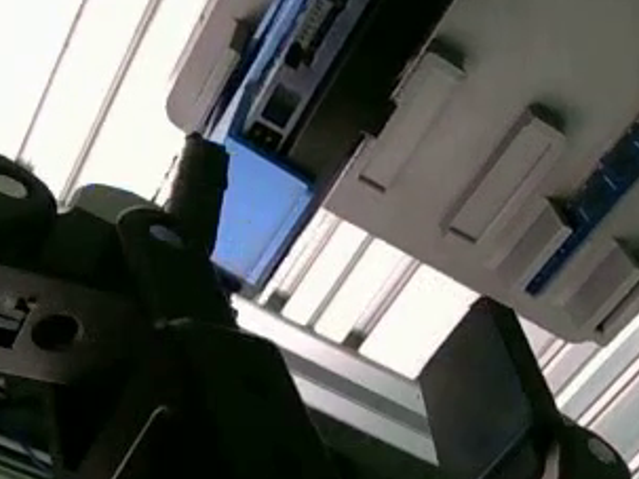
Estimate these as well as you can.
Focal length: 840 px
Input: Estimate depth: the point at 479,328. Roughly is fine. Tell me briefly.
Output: From where the picture was taken, the point at 479,328 is about 15 centimetres away.
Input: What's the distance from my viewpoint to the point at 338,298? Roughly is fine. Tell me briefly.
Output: The distance from the camera to the point at 338,298 is 36 centimetres.
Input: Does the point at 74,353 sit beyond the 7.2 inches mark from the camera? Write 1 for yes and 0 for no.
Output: 0
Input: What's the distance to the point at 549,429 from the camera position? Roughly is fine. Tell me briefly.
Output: Looking through the camera, the point at 549,429 is about 12 centimetres away.
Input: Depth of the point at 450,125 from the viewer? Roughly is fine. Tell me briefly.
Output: The point at 450,125 is at a depth of 32 centimetres.
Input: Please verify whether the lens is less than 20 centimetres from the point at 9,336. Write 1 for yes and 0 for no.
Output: 1
